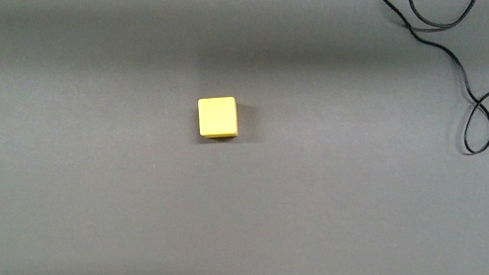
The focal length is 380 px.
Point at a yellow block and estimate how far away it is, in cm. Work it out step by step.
Position in the image: (217, 111)
Edges: (217, 98), (217, 137)
Apparent size = 137 - 98 = 39 px
Physical size ~ 5.3 cm
Distance from the camera = focal length * physical size / apparent size = 380 * 5.3 / 39 = 51.6 cm
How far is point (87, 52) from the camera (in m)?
0.581
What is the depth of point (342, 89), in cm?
55.4
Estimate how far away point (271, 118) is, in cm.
56.3
